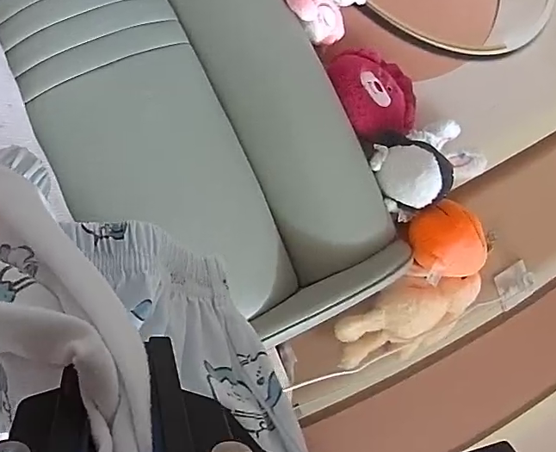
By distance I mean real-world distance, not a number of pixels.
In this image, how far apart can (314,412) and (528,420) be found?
0.504 m

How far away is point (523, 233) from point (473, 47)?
39.1cm

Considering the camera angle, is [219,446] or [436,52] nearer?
[219,446]

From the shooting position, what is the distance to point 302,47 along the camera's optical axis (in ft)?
2.861

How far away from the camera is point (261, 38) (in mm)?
838

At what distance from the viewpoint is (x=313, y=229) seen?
85.2 centimetres

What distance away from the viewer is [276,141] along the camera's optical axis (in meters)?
0.841

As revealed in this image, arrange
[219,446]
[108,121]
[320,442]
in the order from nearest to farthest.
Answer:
[219,446] → [108,121] → [320,442]

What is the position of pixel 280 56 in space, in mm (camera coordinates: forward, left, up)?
(845, -13, 277)

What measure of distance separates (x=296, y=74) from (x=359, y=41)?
0.229m

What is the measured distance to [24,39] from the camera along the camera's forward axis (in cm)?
70.2

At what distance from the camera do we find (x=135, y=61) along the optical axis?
752 millimetres

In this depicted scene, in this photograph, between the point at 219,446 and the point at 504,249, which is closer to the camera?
the point at 219,446

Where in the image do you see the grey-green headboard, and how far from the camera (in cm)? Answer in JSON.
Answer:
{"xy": [125, 10], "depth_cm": 75.6}

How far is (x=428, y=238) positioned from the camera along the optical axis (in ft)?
2.911

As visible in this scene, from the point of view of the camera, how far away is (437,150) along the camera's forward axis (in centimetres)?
87.6

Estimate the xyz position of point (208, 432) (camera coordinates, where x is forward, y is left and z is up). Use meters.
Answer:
(0.088, 0.011, -0.036)

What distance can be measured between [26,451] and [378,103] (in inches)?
34.87
